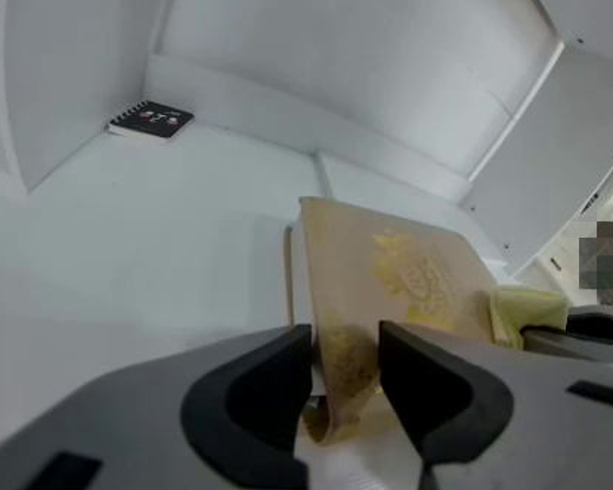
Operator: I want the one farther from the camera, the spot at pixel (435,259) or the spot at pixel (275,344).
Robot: the spot at pixel (435,259)
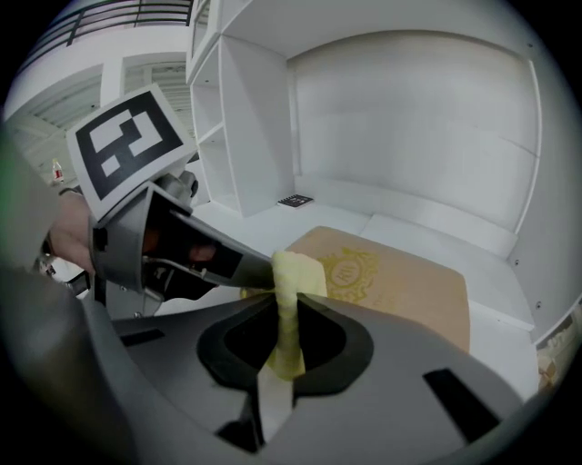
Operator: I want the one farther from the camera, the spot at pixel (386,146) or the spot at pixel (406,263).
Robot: the spot at pixel (386,146)
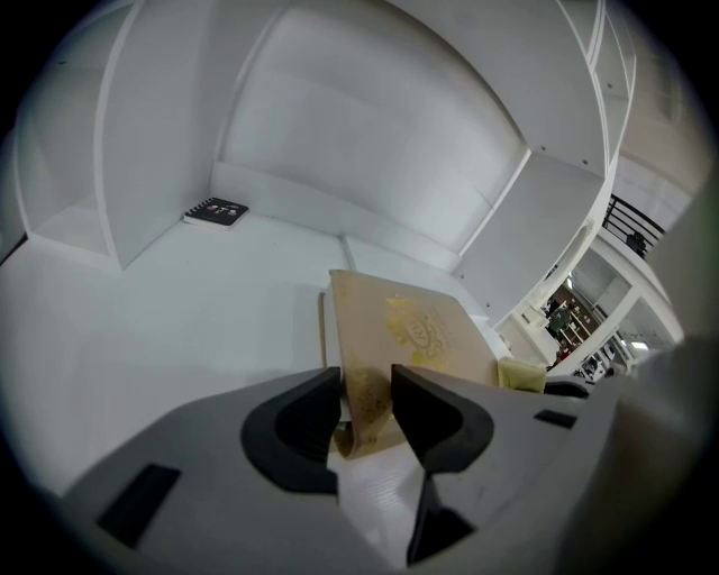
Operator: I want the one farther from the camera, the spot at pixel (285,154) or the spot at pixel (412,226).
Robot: the spot at pixel (412,226)
